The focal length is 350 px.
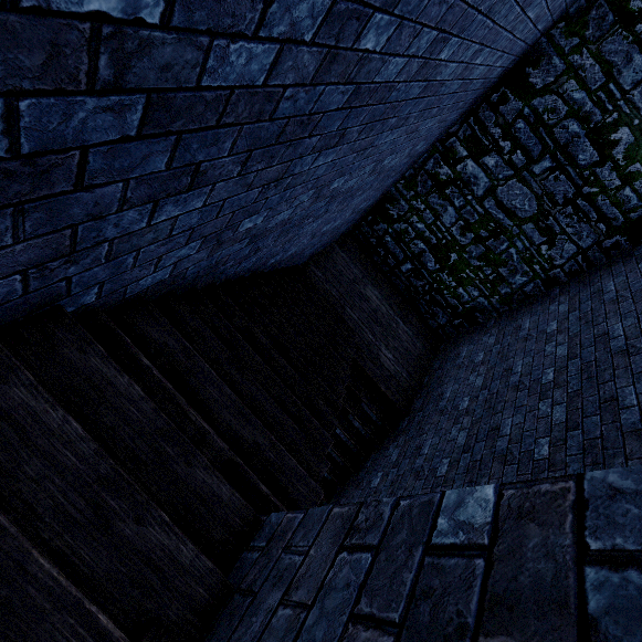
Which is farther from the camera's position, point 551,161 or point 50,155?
point 551,161

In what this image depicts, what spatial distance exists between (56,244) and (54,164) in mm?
417

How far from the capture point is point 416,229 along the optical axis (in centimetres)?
864

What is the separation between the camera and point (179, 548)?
1411 millimetres

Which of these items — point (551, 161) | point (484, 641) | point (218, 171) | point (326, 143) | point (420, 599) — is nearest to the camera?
point (484, 641)

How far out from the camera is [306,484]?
2533 millimetres

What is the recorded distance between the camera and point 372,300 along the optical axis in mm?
8813

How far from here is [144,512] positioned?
140cm

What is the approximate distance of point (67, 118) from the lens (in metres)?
0.98

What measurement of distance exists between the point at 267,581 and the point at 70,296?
159cm

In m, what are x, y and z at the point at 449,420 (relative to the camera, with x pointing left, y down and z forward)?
(-2.30, 1.79, 6.31)

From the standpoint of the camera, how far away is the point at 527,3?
3.55 metres

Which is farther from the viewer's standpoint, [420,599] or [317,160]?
[317,160]

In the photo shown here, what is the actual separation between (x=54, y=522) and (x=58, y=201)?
44.1 inches

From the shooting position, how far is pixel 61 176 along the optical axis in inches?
44.2

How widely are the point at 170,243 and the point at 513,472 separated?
4.57 meters

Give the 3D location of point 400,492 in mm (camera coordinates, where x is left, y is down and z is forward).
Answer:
(-1272, 2737, 5582)

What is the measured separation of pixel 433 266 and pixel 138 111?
849 cm

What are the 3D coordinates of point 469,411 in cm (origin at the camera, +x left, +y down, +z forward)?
(-257, 157, 609)

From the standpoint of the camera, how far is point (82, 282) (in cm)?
174

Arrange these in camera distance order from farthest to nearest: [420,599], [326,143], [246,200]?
[326,143]
[246,200]
[420,599]

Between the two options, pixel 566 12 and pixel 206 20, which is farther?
pixel 566 12

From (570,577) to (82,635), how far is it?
131cm
